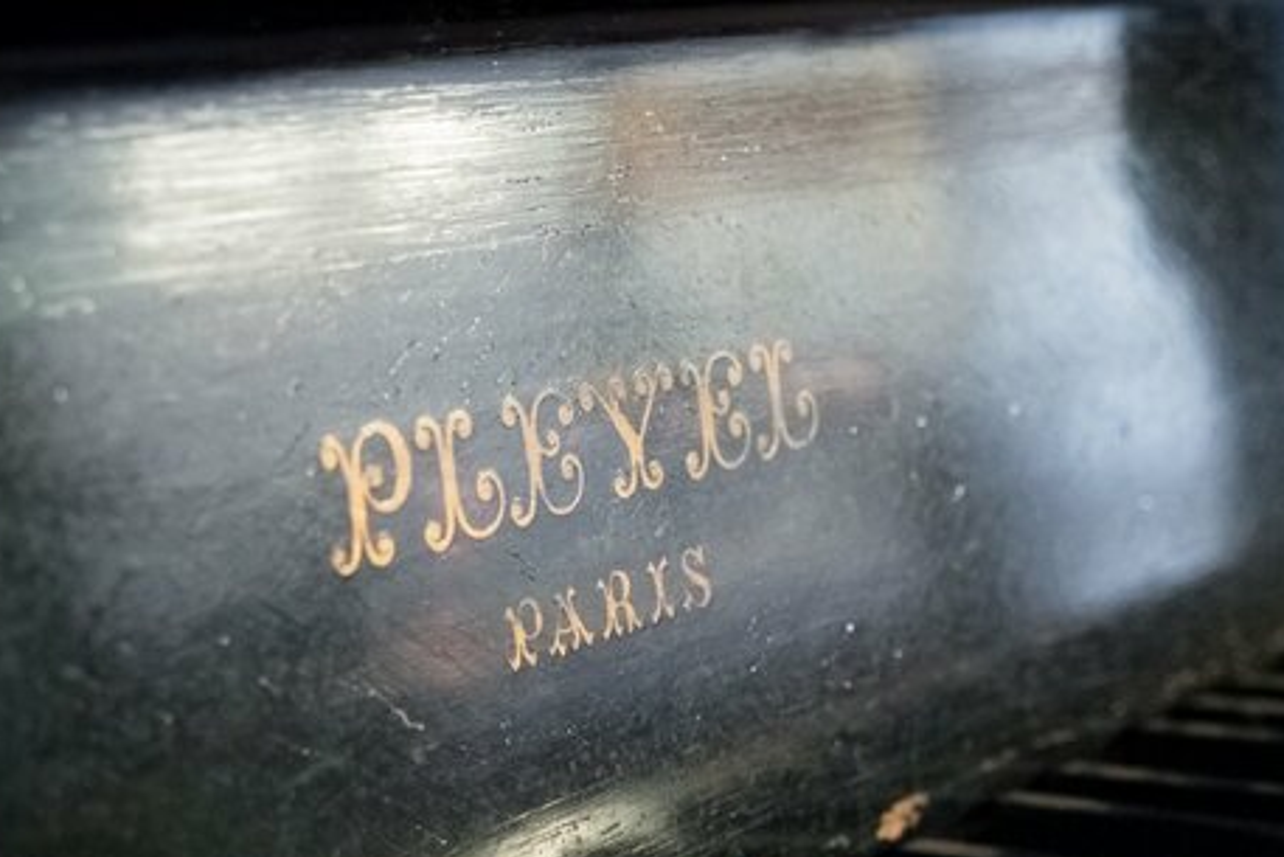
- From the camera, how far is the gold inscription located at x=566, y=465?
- 60.7 centimeters.
